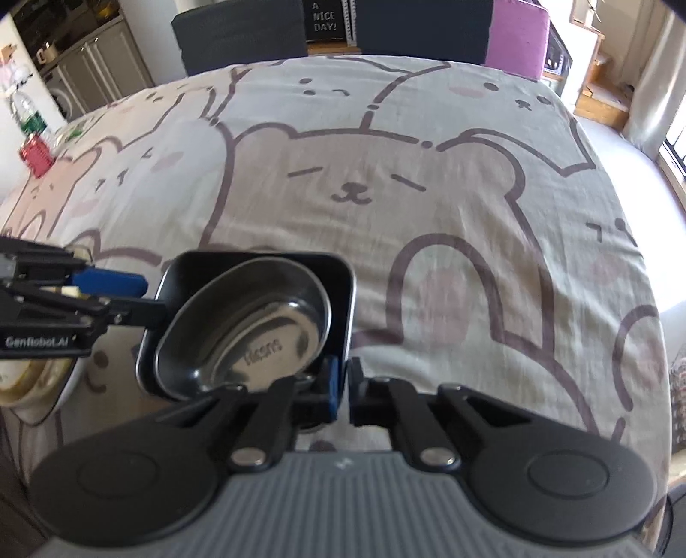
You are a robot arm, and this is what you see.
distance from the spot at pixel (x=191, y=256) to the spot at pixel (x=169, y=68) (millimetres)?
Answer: about 2440 millimetres
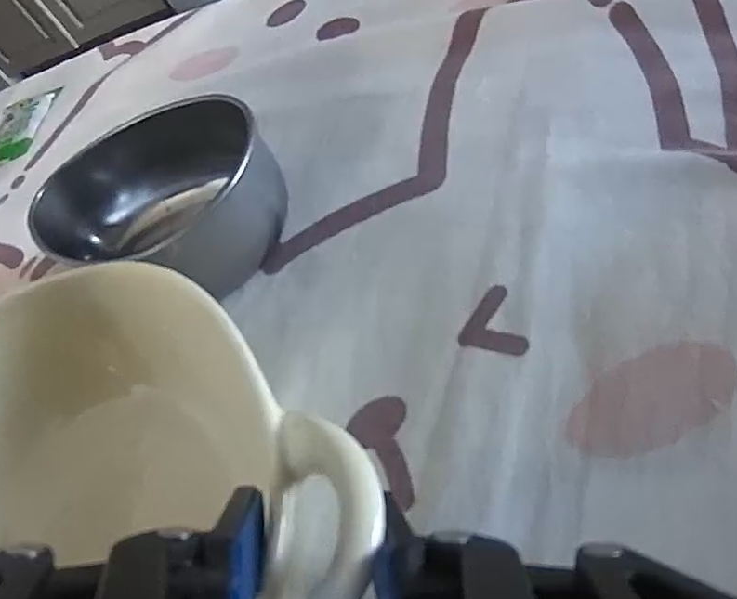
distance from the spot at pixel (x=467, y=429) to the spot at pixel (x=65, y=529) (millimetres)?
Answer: about 125 millimetres
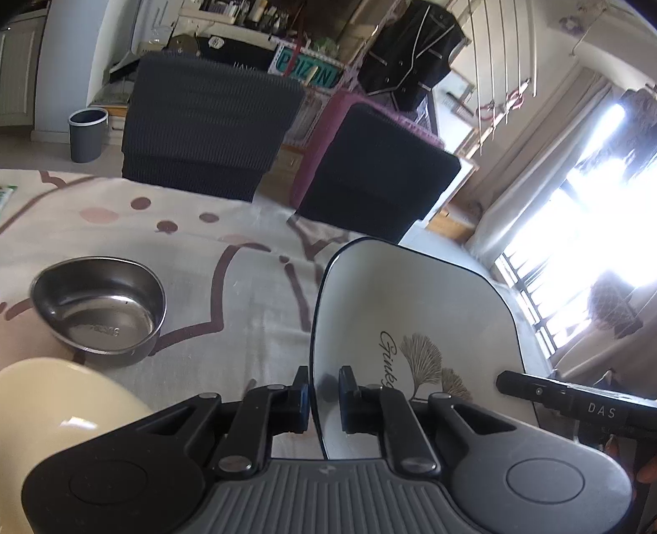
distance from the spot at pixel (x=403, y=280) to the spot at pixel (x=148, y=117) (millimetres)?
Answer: about 678 millimetres
